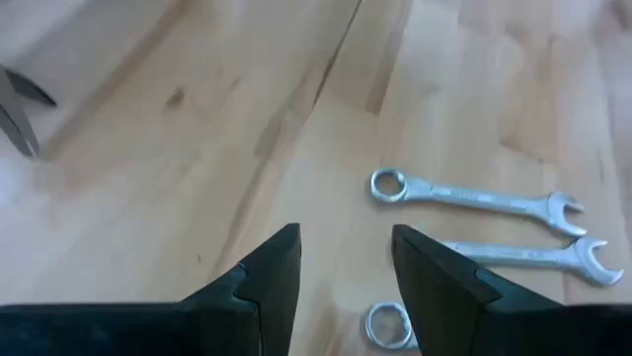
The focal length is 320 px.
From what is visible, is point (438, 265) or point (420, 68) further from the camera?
point (420, 68)

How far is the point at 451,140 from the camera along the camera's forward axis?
22.0 cm

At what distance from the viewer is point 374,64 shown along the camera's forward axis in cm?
24.5

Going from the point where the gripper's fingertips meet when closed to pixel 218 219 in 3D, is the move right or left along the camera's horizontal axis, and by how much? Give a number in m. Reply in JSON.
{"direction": "left", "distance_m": 0.063}

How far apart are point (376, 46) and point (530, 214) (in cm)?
16.4

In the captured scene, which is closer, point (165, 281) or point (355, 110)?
point (165, 281)

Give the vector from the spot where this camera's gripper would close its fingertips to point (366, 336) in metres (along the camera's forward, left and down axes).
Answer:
(0.045, -0.013, 0.056)

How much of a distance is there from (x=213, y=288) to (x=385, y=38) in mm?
253

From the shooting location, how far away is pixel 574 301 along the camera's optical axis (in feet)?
0.59

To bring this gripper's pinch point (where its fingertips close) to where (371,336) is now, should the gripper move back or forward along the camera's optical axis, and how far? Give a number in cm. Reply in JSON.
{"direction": "forward", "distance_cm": 4.2}

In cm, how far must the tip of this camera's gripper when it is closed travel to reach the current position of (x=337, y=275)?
6.4

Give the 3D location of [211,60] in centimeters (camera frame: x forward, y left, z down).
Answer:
(22.2, 7.5, -8.4)

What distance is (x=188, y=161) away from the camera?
18.3cm

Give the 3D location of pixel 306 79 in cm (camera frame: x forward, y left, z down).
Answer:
(22.7, 0.9, -7.2)

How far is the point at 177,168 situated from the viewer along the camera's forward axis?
0.18 meters

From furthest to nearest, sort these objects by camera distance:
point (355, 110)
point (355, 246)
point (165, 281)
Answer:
point (355, 110) → point (355, 246) → point (165, 281)

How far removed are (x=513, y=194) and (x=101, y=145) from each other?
25.4 cm

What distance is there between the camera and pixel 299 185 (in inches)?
7.37

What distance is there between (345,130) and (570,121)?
184 mm

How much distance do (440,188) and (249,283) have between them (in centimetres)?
15.6

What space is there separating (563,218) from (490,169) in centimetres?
5.2

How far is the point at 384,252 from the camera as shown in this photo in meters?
0.18

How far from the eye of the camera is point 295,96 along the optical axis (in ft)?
0.72

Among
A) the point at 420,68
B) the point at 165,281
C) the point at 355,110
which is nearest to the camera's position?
the point at 165,281

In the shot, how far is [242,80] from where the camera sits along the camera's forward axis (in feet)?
0.71

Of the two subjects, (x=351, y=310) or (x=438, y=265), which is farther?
(x=351, y=310)

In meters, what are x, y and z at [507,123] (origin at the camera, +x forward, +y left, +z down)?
(0.237, -0.140, -0.043)
